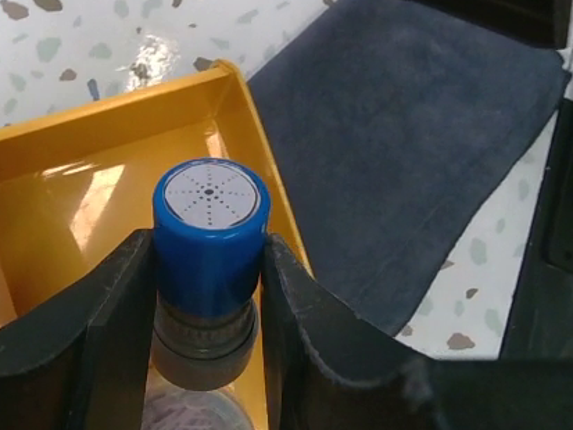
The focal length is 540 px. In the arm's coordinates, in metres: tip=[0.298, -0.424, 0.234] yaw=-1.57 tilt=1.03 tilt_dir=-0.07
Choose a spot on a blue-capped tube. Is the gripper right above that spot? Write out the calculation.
Blue-capped tube: pixel (208, 221)
Going straight down, the gripper lands at: (207, 242)
Error right in the image ≈ -0.002 m
Error up in the image ≈ 0.004 m
Image right, in the arm's axes = (cos(yaw), sin(yaw)) = (cos(-1.57), sin(-1.57)) = (0.001, -1.000)
Image up, in the arm's axes = (-sin(yaw), cos(yaw)) = (1.000, 0.001)
Move = error right × image right + error up × image up = -0.002 × (0.001, -1.000) + 0.004 × (1.000, 0.001) = (0.004, 0.002) m
Target = tip + move = (0.298, -0.424) + (0.004, 0.002) = (0.302, -0.422) m
Distance to move = √(0.004² + 0.002²) = 0.004 m
Lined up (within 0.02 m)? 0.004 < 0.02, so yes
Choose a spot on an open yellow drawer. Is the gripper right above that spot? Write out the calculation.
Open yellow drawer: pixel (50, 190)
Going straight down, the gripper lands at: (207, 242)
Error right in the image ≈ -0.066 m
Error up in the image ≈ 0.026 m
Image right, in the arm's axes = (cos(yaw), sin(yaw)) = (cos(-1.57), sin(-1.57)) = (0.001, -1.000)
Image up, in the arm's axes = (-sin(yaw), cos(yaw)) = (1.000, 0.001)
Move = error right × image right + error up × image up = -0.066 × (0.001, -1.000) + 0.026 × (1.000, 0.001) = (0.026, 0.066) m
Target = tip + move = (0.298, -0.424) + (0.026, 0.066) = (0.324, -0.358) m
Distance to move = √(0.026² + 0.066²) = 0.071 m
Lined up (within 0.02 m)? 0.071 ≥ 0.02, so no
